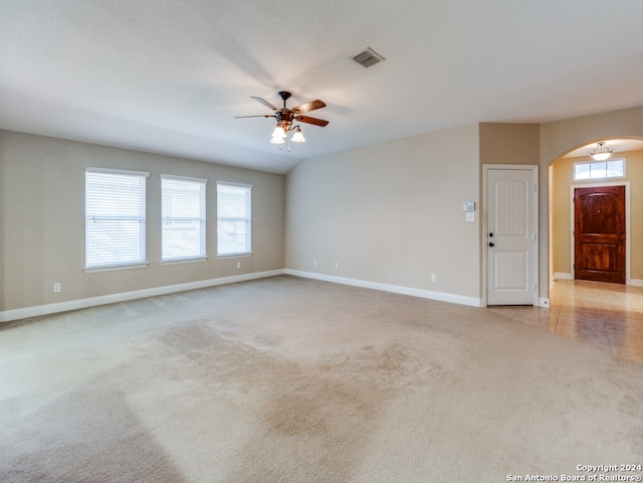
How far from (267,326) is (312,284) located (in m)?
2.68

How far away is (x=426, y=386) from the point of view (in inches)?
94.7

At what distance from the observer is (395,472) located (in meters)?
1.58

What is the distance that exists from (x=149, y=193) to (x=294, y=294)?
10.5ft

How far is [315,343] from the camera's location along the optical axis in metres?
3.31

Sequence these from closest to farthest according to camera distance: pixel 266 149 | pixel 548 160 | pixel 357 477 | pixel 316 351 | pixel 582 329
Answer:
pixel 357 477 → pixel 316 351 → pixel 582 329 → pixel 548 160 → pixel 266 149

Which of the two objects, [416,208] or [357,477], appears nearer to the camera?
[357,477]

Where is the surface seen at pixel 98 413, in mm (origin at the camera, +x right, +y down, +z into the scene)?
(-1557, 1198, 2092)

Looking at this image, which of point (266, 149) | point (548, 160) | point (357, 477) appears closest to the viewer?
point (357, 477)

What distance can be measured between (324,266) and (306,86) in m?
4.31

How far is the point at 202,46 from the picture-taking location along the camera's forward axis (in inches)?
102

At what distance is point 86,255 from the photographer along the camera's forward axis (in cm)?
477

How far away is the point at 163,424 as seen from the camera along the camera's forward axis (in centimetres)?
197

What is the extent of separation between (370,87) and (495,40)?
1.25 metres

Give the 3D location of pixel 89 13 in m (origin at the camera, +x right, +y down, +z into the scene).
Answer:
(-1.68, -1.65, 2.16)

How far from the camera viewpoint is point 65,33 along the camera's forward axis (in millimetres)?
2385

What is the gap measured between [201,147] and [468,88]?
4526 millimetres

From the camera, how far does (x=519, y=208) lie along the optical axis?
4680 mm

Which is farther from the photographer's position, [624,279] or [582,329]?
[624,279]

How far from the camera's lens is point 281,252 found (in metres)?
7.82

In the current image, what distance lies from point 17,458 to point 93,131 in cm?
437

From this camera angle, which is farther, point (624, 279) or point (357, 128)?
point (624, 279)

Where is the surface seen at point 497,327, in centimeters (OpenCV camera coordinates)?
(221, 108, 376)
